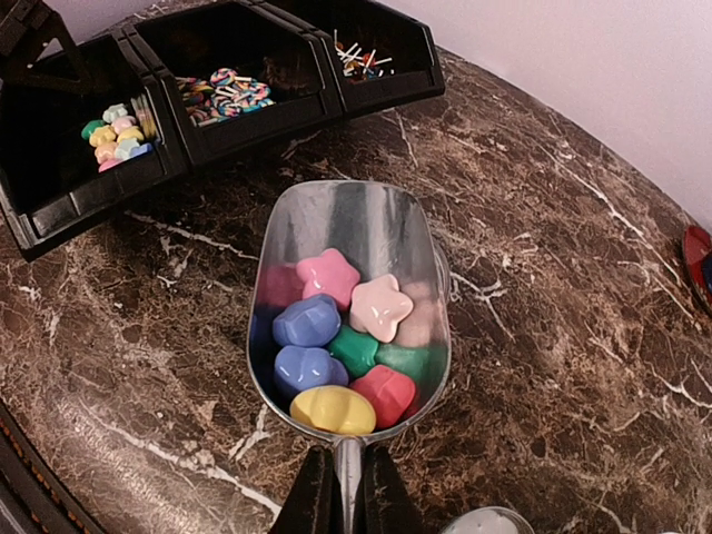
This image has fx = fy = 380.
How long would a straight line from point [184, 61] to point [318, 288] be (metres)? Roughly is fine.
0.30m
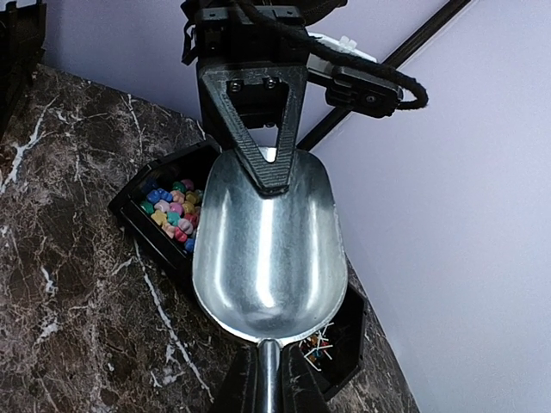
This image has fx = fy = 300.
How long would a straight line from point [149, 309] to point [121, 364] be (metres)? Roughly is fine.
0.07m
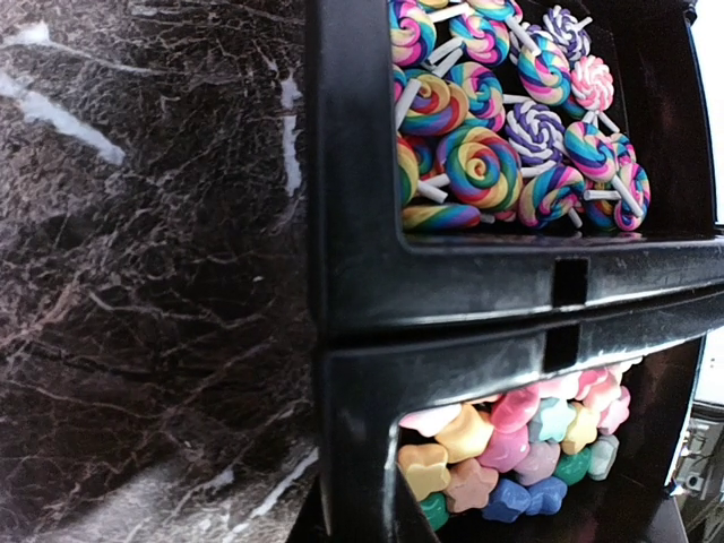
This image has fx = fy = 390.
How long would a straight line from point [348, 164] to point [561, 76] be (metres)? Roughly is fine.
0.11m
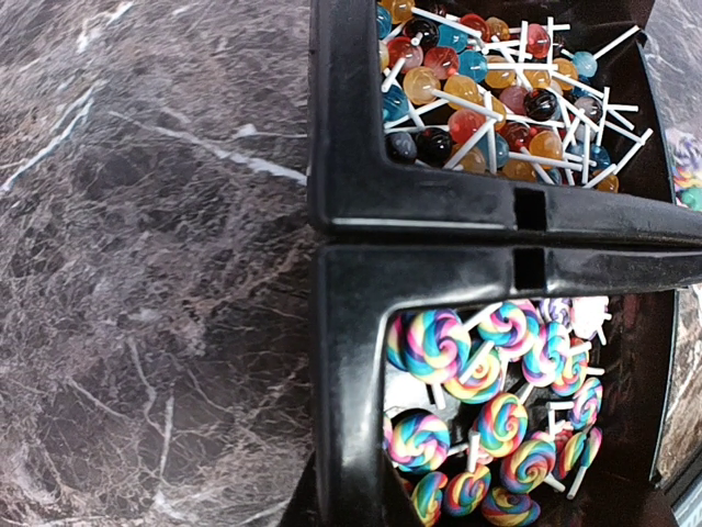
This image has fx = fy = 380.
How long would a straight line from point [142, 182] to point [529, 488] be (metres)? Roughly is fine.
0.22m
